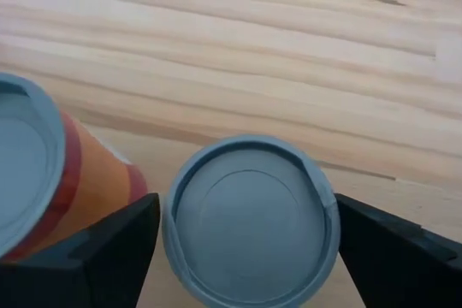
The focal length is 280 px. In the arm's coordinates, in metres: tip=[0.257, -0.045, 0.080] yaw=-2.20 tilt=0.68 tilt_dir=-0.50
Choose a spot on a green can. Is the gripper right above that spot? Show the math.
Green can: at (248, 217)
Spot straight below the gripper: (247, 202)
Gap right in the image: about 0.000 m
Gap up in the image: about -0.007 m
Image right, in the arm's axes = (cos(yaw), sin(yaw)) = (cos(-2.20), sin(-2.20)) = (-0.589, -0.808)
Image up, in the arm's axes = (-sin(yaw), cos(yaw)) = (0.808, -0.589)
Move = gap right * image right + gap up * image up = 0.000 * (-0.589, -0.808) + (-0.007) * (0.808, -0.589) = (-0.006, 0.004) m
Goal = tip + move = (0.257, -0.045) + (-0.006, 0.004) = (0.251, -0.041) m
Distance to move = sqrt((-0.006)^2 + 0.004^2) = 0.007 m
Lined up (within 0.02 m)? 0.007 < 0.02, so yes
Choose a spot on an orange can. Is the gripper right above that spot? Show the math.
Orange can: at (8, 185)
Spot straight below the gripper: (247, 202)
Gap right in the image: about -0.078 m
Gap up in the image: about 0.002 m
Image right, in the arm's axes = (cos(yaw), sin(yaw)) = (cos(-2.20), sin(-2.20)) = (-0.589, -0.808)
Image up, in the arm's axes = (-sin(yaw), cos(yaw)) = (0.808, -0.589)
Move = gap right * image right + gap up * image up = -0.078 * (-0.589, -0.808) + 0.002 * (0.808, -0.589) = (0.048, 0.062) m
Goal = tip + move = (0.257, -0.045) + (0.048, 0.062) = (0.305, 0.017) m
Distance to move = sqrt(0.048^2 + 0.062^2) = 0.078 m
Lined up (within 0.02 m)? 0.078 >= 0.02, so no
